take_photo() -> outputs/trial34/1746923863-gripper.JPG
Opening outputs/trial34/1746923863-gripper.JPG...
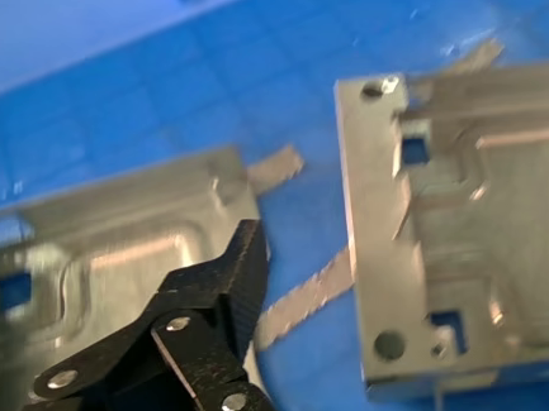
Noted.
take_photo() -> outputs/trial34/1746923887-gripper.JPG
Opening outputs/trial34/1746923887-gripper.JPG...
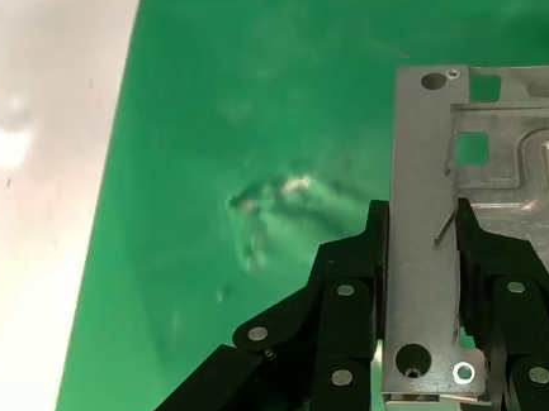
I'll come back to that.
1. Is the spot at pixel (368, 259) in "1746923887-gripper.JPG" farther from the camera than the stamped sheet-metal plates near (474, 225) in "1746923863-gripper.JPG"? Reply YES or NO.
NO
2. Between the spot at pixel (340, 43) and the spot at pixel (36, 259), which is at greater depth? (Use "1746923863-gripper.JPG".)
spot at pixel (340, 43)
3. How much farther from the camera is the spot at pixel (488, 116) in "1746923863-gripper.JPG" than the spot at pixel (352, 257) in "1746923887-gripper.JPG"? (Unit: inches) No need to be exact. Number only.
3
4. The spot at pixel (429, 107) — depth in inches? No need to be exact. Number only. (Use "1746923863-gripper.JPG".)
8
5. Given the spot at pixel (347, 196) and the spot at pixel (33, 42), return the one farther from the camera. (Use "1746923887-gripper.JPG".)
spot at pixel (33, 42)
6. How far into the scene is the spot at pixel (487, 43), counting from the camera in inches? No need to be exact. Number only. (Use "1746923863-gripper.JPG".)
10
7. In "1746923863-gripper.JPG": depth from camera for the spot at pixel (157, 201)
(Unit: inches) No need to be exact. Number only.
9
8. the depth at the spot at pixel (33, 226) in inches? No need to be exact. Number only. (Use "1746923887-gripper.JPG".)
18
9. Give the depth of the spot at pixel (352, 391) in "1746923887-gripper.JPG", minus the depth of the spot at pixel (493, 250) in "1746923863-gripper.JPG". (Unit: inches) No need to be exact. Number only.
-4
